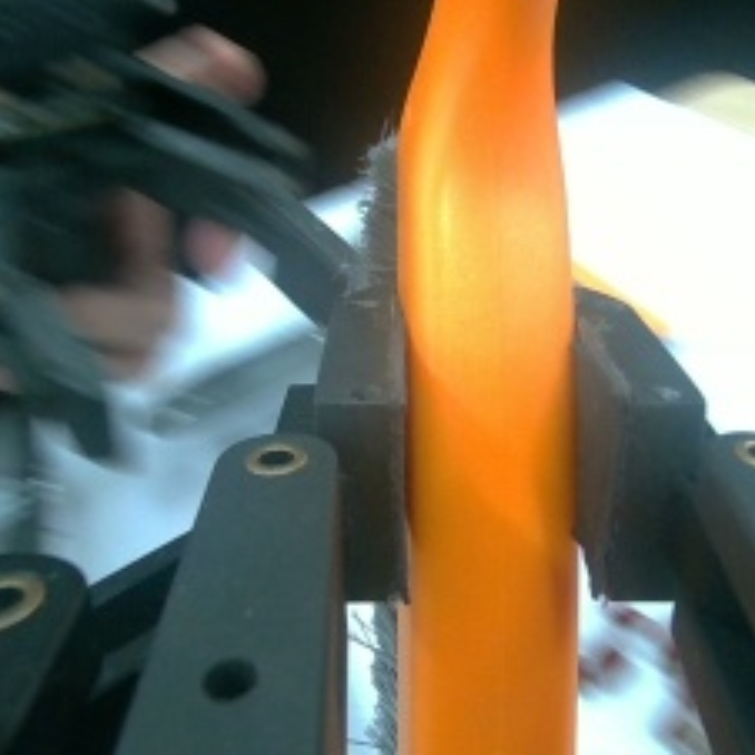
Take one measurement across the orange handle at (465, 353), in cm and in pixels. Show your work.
Physical size ≈ 1.9 cm
Endpoints: (409, 354), (569, 353)
Apparent size = √((569 − 409)² + (354 − 353)²) = 160 px
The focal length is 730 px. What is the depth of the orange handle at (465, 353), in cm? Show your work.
Depth = focal length × physical size ÷ apparent size = 730 × 1.9 ÷ 160 = 8.7 cm
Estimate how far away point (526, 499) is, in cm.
8.6
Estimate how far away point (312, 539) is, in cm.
6.0
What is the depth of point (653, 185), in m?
0.477
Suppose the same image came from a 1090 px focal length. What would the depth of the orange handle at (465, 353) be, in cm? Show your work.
Depth = focal length × physical size ÷ apparent size = 1090 × 1.9 ÷ 160 = 12.9 cm
